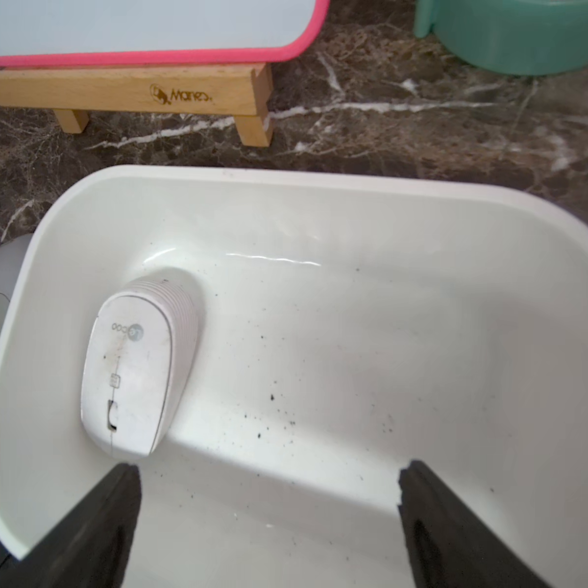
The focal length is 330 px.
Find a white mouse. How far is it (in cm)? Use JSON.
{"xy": [145, 331], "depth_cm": 18.1}
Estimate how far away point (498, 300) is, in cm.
15.6
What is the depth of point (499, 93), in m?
0.186
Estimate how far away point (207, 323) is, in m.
0.202
